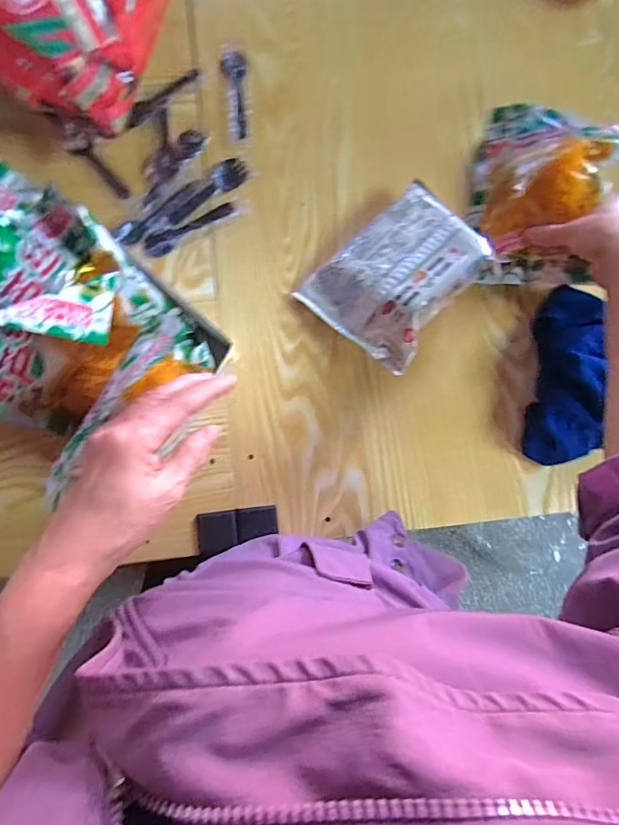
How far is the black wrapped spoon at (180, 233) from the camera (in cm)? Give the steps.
Edges: (144, 250), (237, 211)
Physical size across the view ≈ 11.5 cm
Size in pixels = √((237 − 144)² + (250 − 211)²) = 101 px
Focal length ≈ 480 px
Depth = focal length × physical size ÷ size in pixels = 480 × 11.5 ÷ 101 = 54.7 cm
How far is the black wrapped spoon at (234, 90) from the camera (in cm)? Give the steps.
Edges: (233, 50), (234, 140)
Physical size across the view ≈ 10.7 cm
Size in pixels = √((234 − 233)² + (140 − 50)²) = 90 px
Depth = focal length × physical size ÷ size in pixels = 480 × 10.7 ÷ 90 = 57.1 cm
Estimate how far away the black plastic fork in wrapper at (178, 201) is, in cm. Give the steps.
Edges: (121, 243), (245, 165)
Physical size across the view ≈ 16.6 cm
Size in pixels = √((245 − 121)² + (243 − 165)²) = 146 px
Depth = focal length × physical size ÷ size in pixels = 480 × 16.6 ÷ 146 = 54.6 cm
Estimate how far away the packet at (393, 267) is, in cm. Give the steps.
Edges: (448, 209), (344, 337)
Physical size across the view ≈ 17.4 cm
Size in pixels = √((448 − 344)² + (337 − 209)²) = 165 px
Depth = focal length × physical size ÷ size in pixels = 480 × 17.4 ÷ 165 = 50.6 cm
